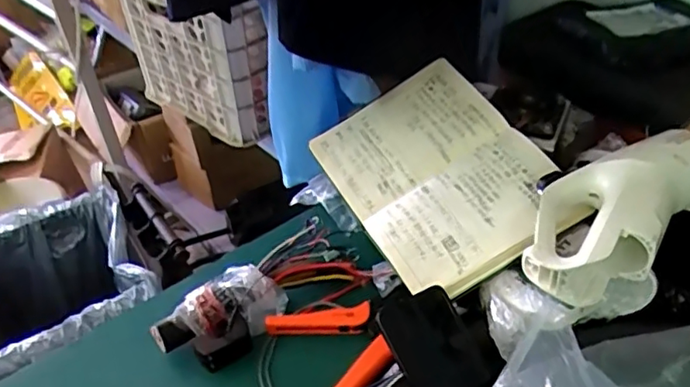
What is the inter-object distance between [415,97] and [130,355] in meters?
0.447

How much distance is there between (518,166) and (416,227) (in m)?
0.132

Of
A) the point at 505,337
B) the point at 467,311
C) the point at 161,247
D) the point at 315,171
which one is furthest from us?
the point at 161,247

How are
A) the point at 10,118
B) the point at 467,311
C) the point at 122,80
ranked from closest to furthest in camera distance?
the point at 467,311 → the point at 122,80 → the point at 10,118

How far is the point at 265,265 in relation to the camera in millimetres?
668

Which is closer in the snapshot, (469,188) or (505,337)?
(505,337)

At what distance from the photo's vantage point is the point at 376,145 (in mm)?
743

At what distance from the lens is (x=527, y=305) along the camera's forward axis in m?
0.566

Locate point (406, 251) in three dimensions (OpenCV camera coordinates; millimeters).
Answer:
(65, 61, 624)

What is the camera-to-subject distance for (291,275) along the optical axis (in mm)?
658

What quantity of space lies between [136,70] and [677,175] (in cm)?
173.8

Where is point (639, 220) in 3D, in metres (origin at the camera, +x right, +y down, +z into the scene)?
(0.256, 0.023, 0.516)

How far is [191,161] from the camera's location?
5.846 ft

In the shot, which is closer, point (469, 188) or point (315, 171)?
point (469, 188)

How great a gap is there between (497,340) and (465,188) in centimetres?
17.5

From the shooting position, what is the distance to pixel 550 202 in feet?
1.865

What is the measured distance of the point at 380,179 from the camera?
0.716 metres

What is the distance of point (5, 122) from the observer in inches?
92.38

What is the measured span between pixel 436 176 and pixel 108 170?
1039 millimetres

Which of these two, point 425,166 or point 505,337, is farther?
point 425,166

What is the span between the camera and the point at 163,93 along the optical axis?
117.4cm

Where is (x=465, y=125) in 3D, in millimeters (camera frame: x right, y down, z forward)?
(145, -83, 714)

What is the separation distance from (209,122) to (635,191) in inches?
30.85
